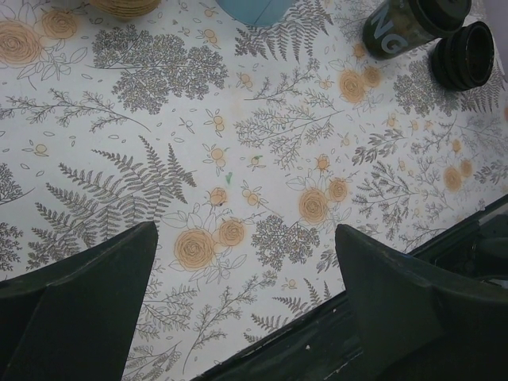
Does hugging the right side of the frame give less or more clearance from the black-lidded coffee cup at <401, 25> than hugging the left side? less
Suppose the photo fades out column by column, beginning on the right. Is the black-lidded coffee cup at <401, 25> gone before the middle of the picture? yes
